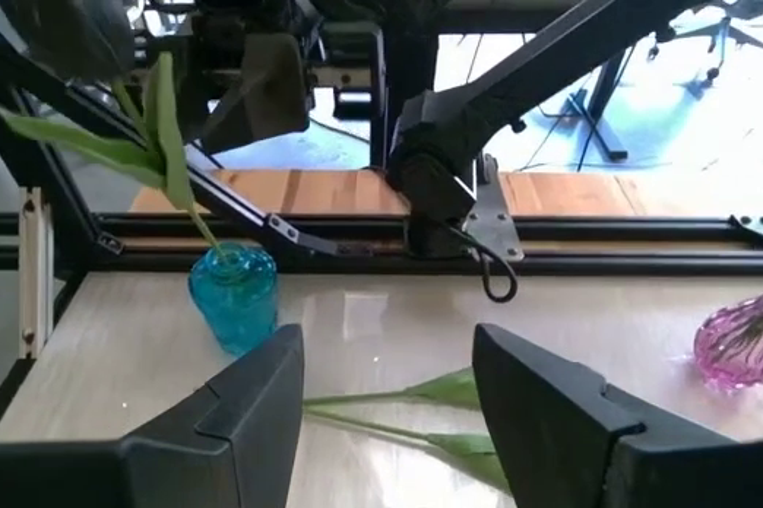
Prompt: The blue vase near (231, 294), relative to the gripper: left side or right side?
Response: Should be left.

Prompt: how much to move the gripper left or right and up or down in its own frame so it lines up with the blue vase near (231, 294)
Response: Shift 0.106 metres to the left and 0.097 metres down.

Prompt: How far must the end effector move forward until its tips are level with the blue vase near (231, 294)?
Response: About 0.240 metres.

